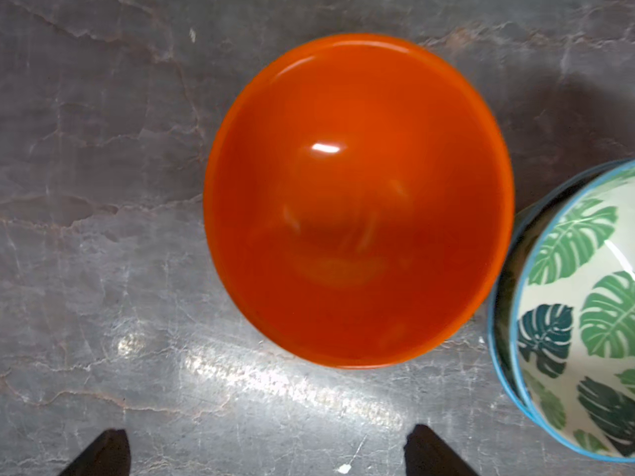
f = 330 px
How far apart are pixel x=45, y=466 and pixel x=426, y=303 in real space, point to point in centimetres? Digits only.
23.0
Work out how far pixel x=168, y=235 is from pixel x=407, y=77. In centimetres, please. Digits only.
13.4
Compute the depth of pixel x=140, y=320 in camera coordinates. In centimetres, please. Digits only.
17.6
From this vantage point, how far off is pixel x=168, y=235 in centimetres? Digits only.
17.6
